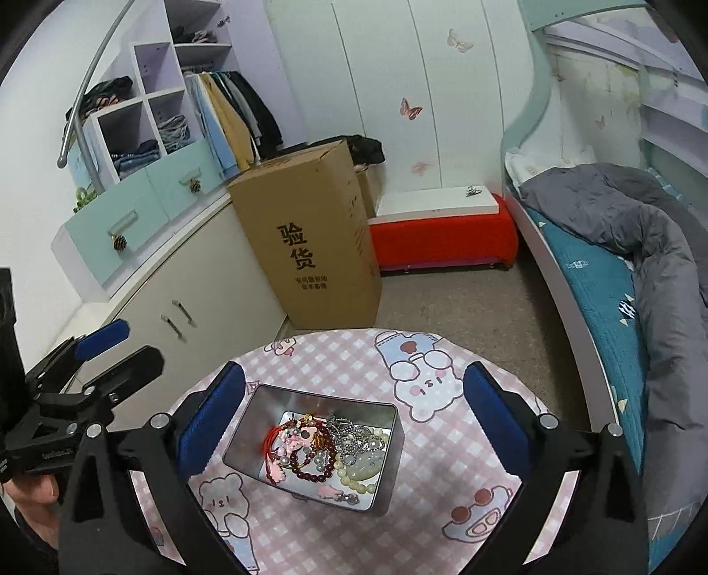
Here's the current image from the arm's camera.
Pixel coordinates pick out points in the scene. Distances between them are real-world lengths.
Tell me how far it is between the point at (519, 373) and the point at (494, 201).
About 83.4cm.
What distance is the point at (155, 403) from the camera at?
About 62.5cm.
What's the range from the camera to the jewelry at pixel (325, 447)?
About 24.6cm.
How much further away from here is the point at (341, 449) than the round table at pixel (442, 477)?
About 4.2cm.
